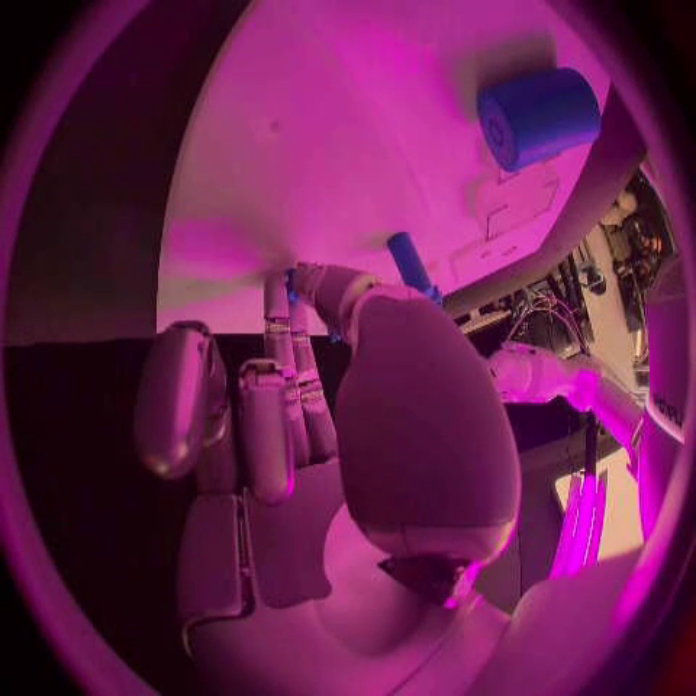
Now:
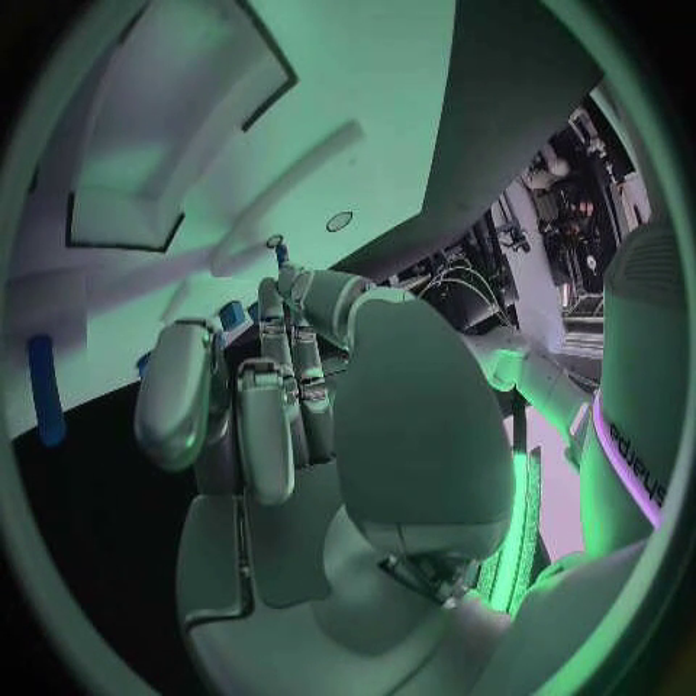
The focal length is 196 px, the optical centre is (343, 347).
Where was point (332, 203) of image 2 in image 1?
[511, 241]
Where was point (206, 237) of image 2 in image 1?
[471, 239]
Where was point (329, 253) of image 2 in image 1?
[486, 270]
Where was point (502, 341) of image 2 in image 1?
[581, 364]
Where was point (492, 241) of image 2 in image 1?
[573, 279]
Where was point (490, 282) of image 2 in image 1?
[571, 315]
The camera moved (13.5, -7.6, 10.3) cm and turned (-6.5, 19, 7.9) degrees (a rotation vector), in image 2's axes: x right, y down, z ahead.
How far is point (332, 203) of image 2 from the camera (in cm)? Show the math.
Match in image 1: (511, 241)
Lens distortion: too large to triangulate
Depth: about 12.0 cm
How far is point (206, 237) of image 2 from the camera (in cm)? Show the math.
Match in image 1: (471, 239)
Lens distortion: too large to triangulate
Depth: about 8.6 cm
